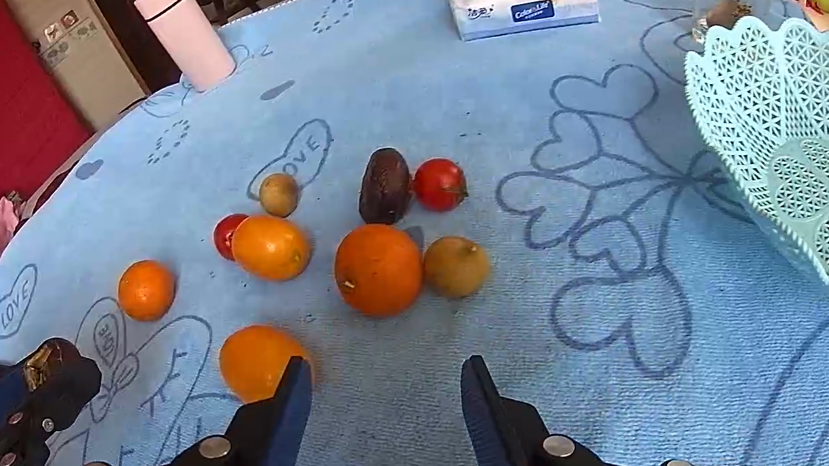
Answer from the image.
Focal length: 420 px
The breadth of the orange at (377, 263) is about 3.6 cm.
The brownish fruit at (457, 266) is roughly 2.7 cm across.
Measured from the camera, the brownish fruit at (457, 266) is 16.8 cm away.
